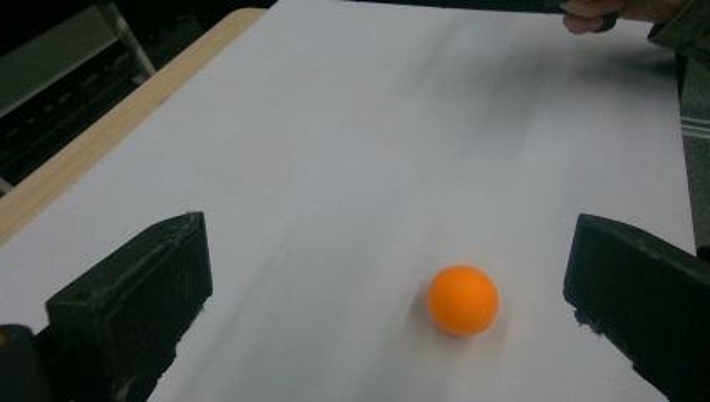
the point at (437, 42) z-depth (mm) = 429
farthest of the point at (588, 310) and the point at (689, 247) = point at (689, 247)
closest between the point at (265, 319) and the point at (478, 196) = point at (265, 319)
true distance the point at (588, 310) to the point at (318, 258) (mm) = 206
